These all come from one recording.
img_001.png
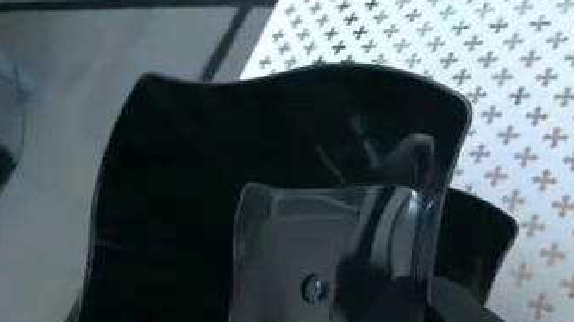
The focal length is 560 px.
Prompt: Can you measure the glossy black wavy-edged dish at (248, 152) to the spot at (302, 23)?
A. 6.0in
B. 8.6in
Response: A. 6.0in

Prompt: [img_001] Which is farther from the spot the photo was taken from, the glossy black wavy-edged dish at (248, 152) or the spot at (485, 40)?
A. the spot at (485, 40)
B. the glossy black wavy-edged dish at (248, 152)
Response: A. the spot at (485, 40)

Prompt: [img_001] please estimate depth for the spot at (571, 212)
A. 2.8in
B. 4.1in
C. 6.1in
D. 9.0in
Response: C. 6.1in

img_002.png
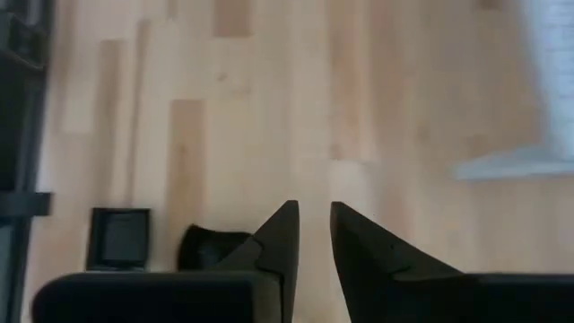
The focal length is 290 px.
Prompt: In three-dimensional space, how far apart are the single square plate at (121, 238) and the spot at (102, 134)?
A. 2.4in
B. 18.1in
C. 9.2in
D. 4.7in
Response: D. 4.7in

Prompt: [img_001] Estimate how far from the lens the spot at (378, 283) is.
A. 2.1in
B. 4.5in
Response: B. 4.5in

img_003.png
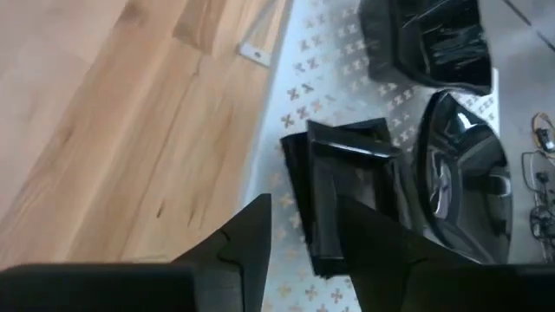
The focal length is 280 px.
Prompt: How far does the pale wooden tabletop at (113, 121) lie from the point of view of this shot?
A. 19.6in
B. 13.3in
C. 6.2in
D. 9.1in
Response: D. 9.1in

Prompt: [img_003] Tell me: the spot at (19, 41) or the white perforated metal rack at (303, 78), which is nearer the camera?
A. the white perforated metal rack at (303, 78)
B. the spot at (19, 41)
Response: A. the white perforated metal rack at (303, 78)

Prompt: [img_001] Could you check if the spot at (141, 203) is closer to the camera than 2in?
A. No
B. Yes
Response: A. No

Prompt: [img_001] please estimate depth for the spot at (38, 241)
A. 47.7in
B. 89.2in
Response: B. 89.2in

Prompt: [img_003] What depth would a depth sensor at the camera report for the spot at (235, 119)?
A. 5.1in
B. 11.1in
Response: B. 11.1in

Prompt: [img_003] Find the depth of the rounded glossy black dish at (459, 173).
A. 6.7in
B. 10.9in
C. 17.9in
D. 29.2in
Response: A. 6.7in

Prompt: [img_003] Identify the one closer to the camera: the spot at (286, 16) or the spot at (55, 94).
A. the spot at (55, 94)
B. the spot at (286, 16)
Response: B. the spot at (286, 16)

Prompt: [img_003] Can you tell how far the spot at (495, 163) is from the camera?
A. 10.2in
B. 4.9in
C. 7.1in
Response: C. 7.1in

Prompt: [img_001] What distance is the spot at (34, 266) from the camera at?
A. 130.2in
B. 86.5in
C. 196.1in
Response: B. 86.5in

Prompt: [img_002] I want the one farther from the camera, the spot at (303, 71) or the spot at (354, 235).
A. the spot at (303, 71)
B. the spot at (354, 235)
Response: A. the spot at (303, 71)

